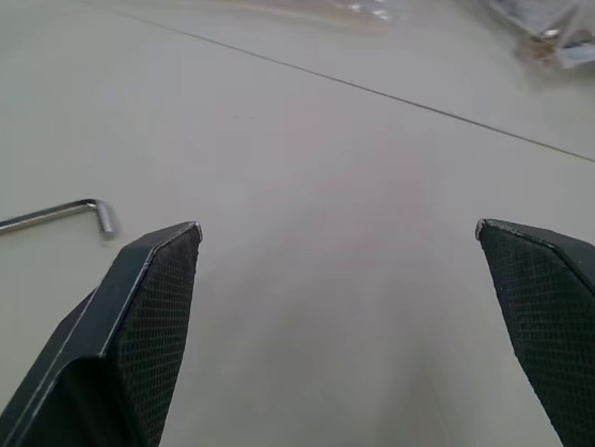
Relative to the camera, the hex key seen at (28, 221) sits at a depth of 0.168 m.
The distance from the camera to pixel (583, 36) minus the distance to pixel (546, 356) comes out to 0.206 m.
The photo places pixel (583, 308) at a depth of 0.067 m.
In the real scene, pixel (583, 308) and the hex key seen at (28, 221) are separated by 0.186 m, point to point.
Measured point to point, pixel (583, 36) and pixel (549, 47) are 0.019 m apart.
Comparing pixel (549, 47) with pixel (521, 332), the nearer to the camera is pixel (521, 332).
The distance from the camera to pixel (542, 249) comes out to 0.078 m.
